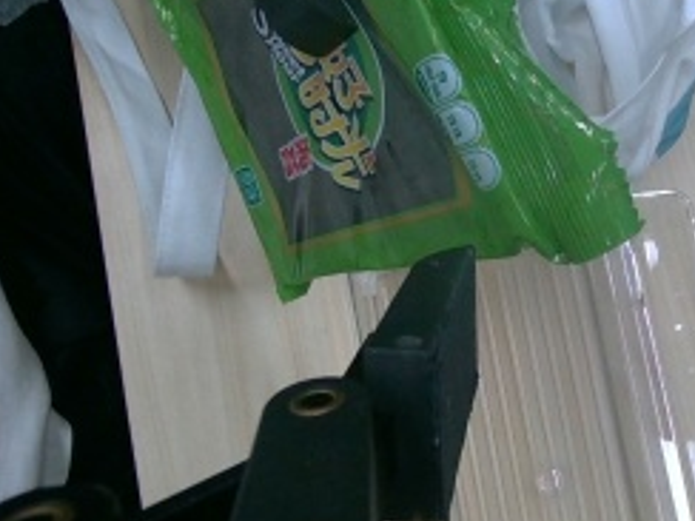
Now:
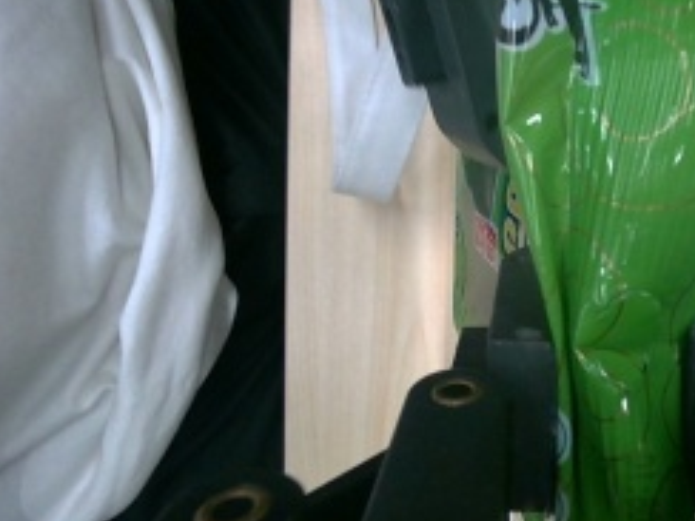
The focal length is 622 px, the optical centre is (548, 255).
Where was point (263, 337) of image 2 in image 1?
[109, 467]
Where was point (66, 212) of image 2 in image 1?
out of view
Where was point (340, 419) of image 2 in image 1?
hidden
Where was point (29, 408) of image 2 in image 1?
out of view
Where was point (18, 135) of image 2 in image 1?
out of view
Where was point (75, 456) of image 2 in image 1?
out of view
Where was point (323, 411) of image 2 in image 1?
hidden
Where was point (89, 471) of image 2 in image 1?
out of view
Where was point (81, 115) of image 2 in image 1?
out of view
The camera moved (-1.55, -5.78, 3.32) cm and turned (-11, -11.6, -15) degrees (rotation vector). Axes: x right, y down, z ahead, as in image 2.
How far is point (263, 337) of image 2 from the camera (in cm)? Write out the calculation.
In image 1: (109, 467)
Lens distortion: small
Corrected for the turn = (109, 467) rotated by (11, 11.6, 15) degrees = (265, 238)
Parallax in y = 238 - 337 = -99 px
Pixels from centre = 238 - 255 = -17 px
Depth = (focal length · move down - pixels from centre · move ahead) / parallax = (622 · (-5.78) - (-17) · 3.32) / (-99) = (-3595.16 - (-56.44)) / (-99) = -3538.72 / (-99) = 35.7 cm
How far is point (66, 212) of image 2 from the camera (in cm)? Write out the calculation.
In image 1: out of view, so can't triangulate
Depth by eye ≈ 30.4 cm
